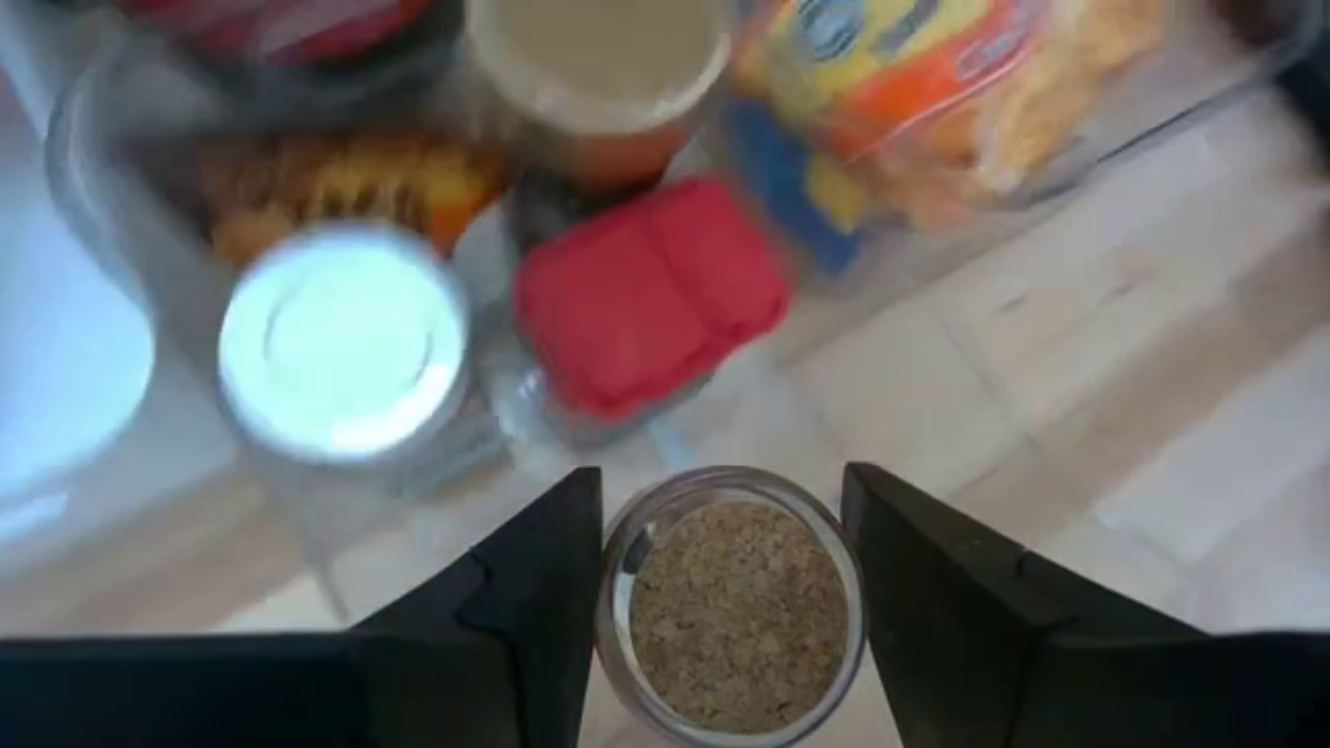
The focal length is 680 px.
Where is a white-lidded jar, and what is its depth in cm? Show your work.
Pixel: (348, 321)
Edges: (219, 343), (466, 343)
Apparent span = 466 − 219 = 247 px
Physical span ≈ 4.5 cm
Distance = focal length × physical span / apparent span = 680 × 4.5 / 247 = 12.4 cm
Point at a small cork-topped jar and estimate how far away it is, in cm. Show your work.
Pixel: (732, 624)
Edges: (597, 607), (863, 607)
Apparent span = 863 − 597 = 266 px
Physical span ≈ 3.6 cm
Distance = focal length × physical span / apparent span = 680 × 3.6 / 266 = 9.2 cm
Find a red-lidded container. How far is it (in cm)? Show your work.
Pixel: (653, 289)
Edges: (537, 358), (764, 236)
Apparent span = √((764 − 537)² + (358 − 236)²) = 258 px
Physical span ≈ 6.8 cm
Distance = focal length × physical span / apparent span = 680 × 6.8 / 258 = 17.9 cm
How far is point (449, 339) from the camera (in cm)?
13.4
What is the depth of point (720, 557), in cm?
9.1
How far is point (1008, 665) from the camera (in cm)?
6.2
